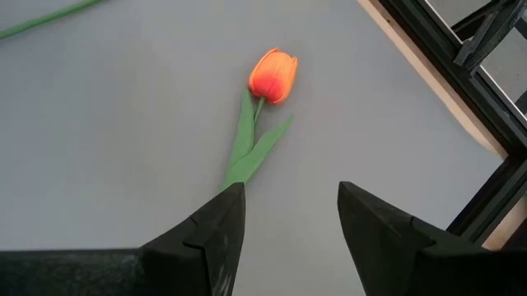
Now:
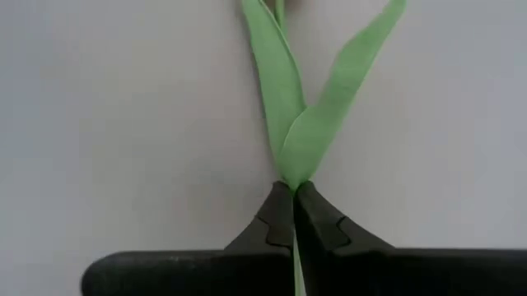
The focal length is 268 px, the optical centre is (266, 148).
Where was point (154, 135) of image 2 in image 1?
[128, 168]
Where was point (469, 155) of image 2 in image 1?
[305, 191]
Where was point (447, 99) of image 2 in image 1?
[295, 158]
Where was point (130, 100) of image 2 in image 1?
[117, 149]
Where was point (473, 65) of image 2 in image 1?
[313, 140]
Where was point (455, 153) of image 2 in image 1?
[297, 189]
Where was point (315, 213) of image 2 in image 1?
on the gripper
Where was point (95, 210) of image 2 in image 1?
[91, 207]
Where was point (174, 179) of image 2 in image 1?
[136, 193]
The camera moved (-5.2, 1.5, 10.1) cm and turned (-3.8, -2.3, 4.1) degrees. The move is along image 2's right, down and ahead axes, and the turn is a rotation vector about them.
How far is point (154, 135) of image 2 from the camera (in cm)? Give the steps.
Match in image 1: (128, 168)
Lens distortion: small
With the camera's turn undone = (128, 168) rotated by (3.8, 2.3, -4.1) degrees = (143, 159)
Shift in y = 159 - 135 = 24 px
Pixels from centre = 159 - 148 = 11 px
Depth = (focal length · move down - pixels from centre · move ahead) / shift = (268 · 1.5 - 11 · 10.1) / 24 = (402 - 111.1) / 24 = 290.9 / 24 = 12.1 cm
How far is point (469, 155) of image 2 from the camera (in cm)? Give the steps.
Match in image 1: (305, 191)
Lens distortion: small
With the camera's turn undone = (305, 191) rotated by (3.8, 2.3, -4.1) degrees = (318, 170)
Shift in x = 318 - 469 = -151 px
Pixels from centre = 318 - 266 = 52 px
Depth = (focal length · move right - pixels from centre · move ahead) / shift = (268 · (-5.2) - 52 · 10.1) / (-151) = (-1393.6 - 525.2) / (-151) = -1918.8 / (-151) = 12.7 cm
